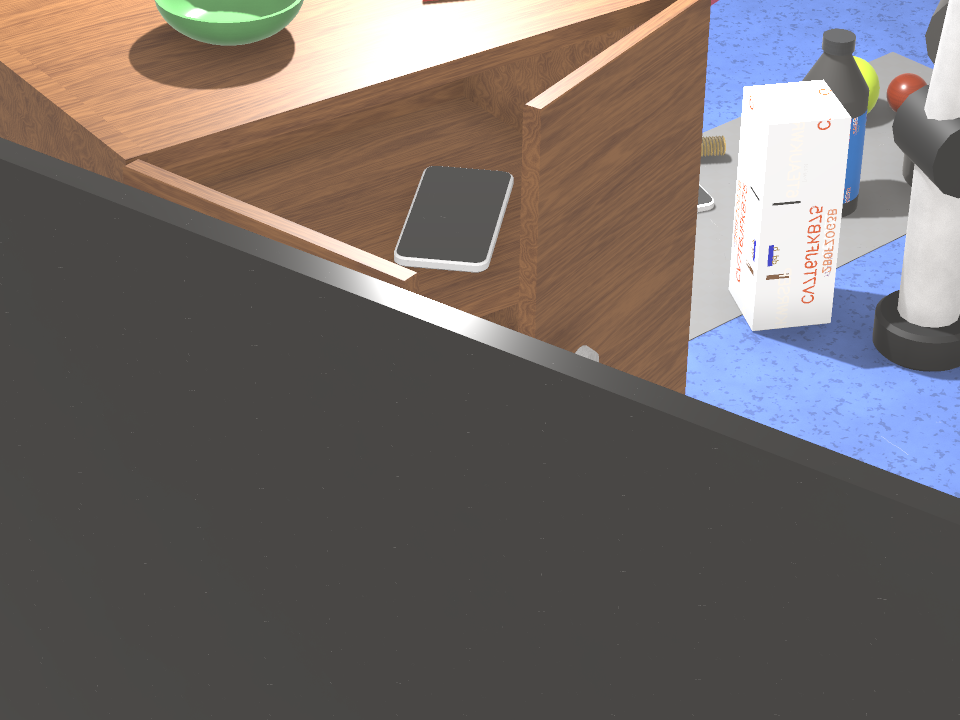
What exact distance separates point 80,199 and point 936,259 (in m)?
0.87

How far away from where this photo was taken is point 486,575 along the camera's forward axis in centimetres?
142.2

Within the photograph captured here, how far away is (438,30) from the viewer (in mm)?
1745

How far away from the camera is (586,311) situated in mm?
1794

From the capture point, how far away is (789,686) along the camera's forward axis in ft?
4.34

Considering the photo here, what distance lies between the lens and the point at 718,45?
8.793 feet

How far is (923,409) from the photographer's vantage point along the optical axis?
2095mm

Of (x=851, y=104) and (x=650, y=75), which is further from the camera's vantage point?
(x=851, y=104)

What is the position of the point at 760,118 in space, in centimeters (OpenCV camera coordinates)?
(23.4, -20.1, 210.6)

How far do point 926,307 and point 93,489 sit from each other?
0.82 meters

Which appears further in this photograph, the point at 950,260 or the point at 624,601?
the point at 950,260

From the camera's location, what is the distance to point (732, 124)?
99.37 inches

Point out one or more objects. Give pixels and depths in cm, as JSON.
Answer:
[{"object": "phone", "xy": [454, 219], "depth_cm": 190.5}]

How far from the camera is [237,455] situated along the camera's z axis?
1.50 m

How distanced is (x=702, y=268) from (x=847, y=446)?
297mm

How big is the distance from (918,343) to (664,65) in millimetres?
467

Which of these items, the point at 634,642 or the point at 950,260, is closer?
the point at 634,642

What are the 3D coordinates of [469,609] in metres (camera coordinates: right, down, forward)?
(-0.006, 0.143, 1.443)
